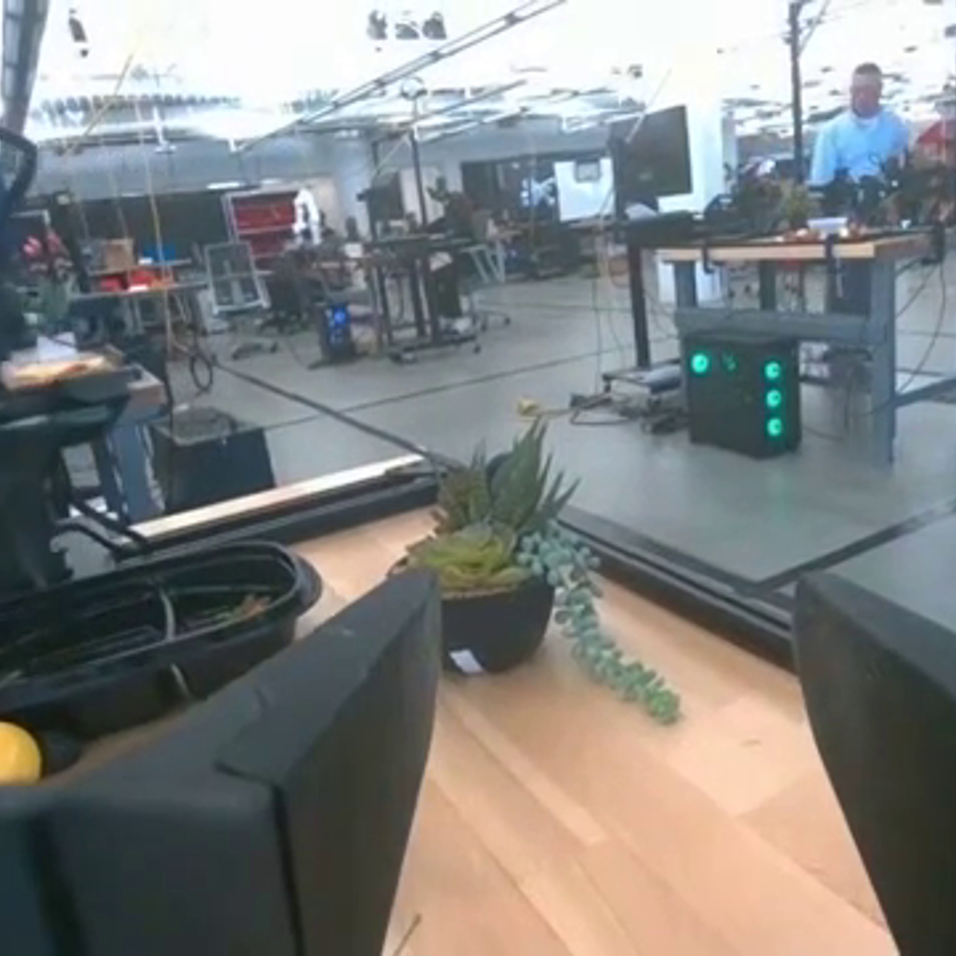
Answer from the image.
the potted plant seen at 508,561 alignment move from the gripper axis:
3 cm left and 16 cm down
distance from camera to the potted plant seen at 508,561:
50 cm
